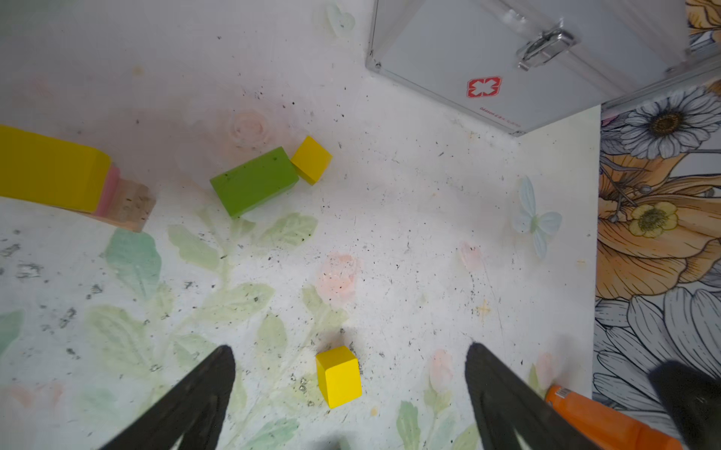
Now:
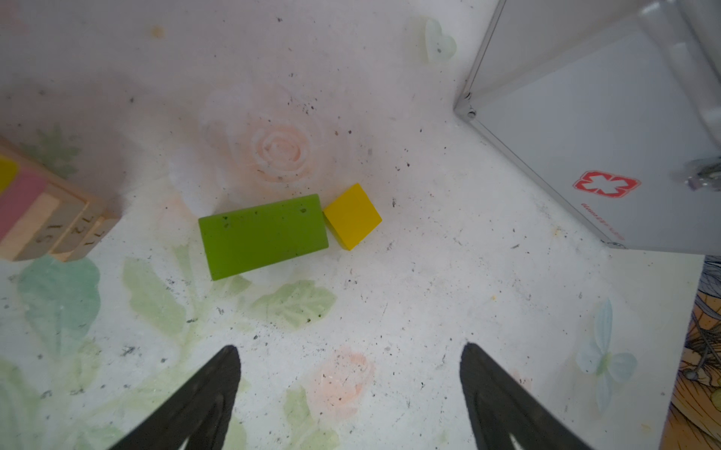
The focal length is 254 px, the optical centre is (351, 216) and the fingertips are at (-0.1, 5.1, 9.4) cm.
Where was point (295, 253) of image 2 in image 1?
[278, 187]
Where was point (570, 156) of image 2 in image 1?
[451, 73]
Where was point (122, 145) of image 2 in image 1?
[141, 152]
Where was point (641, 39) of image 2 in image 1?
out of view
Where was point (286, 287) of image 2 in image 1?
[280, 221]
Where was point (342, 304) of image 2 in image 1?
[323, 223]
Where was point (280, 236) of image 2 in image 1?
[265, 179]
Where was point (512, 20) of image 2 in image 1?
out of view
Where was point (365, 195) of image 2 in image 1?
[317, 143]
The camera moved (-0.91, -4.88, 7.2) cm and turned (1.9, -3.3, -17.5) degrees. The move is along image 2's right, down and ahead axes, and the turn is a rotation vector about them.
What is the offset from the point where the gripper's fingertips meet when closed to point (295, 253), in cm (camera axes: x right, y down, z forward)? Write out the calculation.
In image 1: (278, 187)
Lens distortion: small
Without the rotation = (278, 187) rotated by (-1.9, 3.3, 17.5) degrees = (304, 178)
Disparity in y = 178 − 253 = -75 px
Pixels from centre = 178 − 216 = -38 px
Depth = (focal length × move down − pixels from centre × move ahead) ÷ disparity = (254 × (-4.88) − (-38) × 7.2) ÷ (-75) = (-1239.52 − (-273.6)) ÷ (-75) = -965.92 ÷ (-75) = 12.9 cm
Right of the camera ≈ -2.8 cm
Down from the camera ≈ 1.7 cm
Offset = (right, down, depth) − fingertips = (-2.8, 1.7, 12.9) − (-0.1, 5.1, 9.4) = (-2.7, -3.4, 3.5) cm
Is that point where the fingertips would close? no
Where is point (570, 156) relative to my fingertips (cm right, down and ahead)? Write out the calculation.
In image 1: (451, 73)
Lens distortion: small
Without the rotation = (451, 73) rotated by (-1.9, 3.3, 17.5) degrees = (504, 119)
Disparity in x = 504 − 570 = -66 px
Pixels from centre = 504 − 351 = 153 px
Depth = (focal length × move right − pixels from centre × move ahead) ÷ disparity = (254 × (-0.91) − 153 × 7.2) ÷ (-66) = (-231.14 − 1101.6) ÷ (-66) = -1332.74 ÷ (-66) = 20.2 cm
Right of the camera ≈ 17.6 cm
Down from the camera ≈ -4.5 cm
Offset = (right, down, depth) − fingertips = (17.6, -4.5, 20.2) − (-0.1, 5.1, 9.4) = (17.7, -9.6, 10.8) cm
Is that point where the fingertips would close? no
